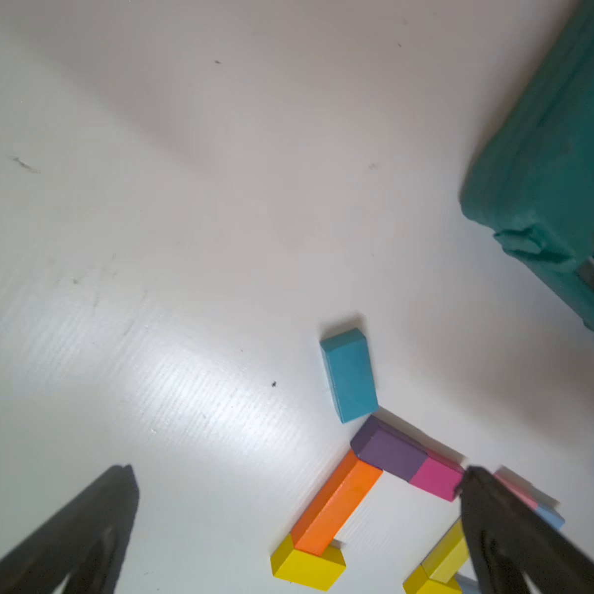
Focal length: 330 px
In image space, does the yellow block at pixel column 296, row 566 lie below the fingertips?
yes

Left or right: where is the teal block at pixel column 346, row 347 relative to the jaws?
right

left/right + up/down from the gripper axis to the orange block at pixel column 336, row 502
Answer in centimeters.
right: 3.1 centimeters, down: 16.7 centimeters

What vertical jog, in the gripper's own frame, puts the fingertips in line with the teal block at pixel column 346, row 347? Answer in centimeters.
down: 4.0 centimeters

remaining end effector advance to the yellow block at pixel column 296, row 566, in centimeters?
8.7 centimeters

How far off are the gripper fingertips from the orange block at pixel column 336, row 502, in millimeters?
199 millimeters

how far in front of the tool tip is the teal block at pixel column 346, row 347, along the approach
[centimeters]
11.9 centimeters

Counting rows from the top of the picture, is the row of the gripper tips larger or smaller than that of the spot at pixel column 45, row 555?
smaller

